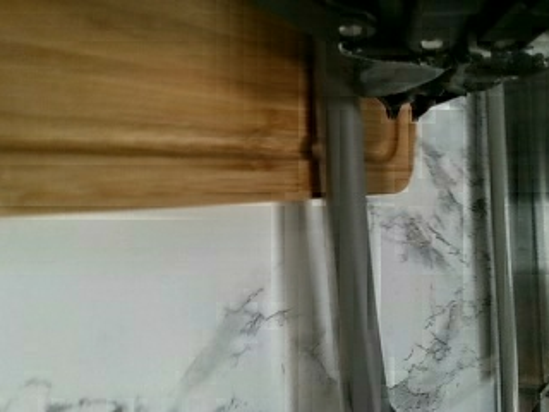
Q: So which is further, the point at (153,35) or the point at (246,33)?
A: the point at (246,33)
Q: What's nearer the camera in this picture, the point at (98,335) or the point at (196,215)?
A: the point at (98,335)
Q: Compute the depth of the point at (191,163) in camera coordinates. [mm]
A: 158 mm
